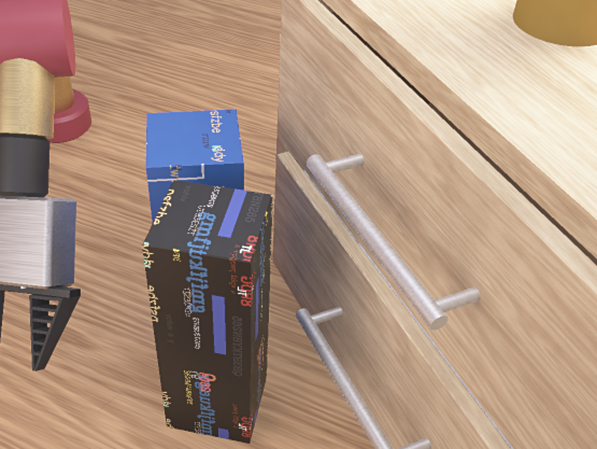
What depth does the camera see the box near (211, 306) at? A rough figure will do.
Answer: 49 cm
Depth check: which is nearer the camera, the spot at (247, 264) or the spot at (385, 420)?
Answer: The spot at (247, 264)
Estimate how far the box near (211, 306) lies from the spot at (13, 142) in the physical scene. A rough figure will do.
Answer: 18 cm
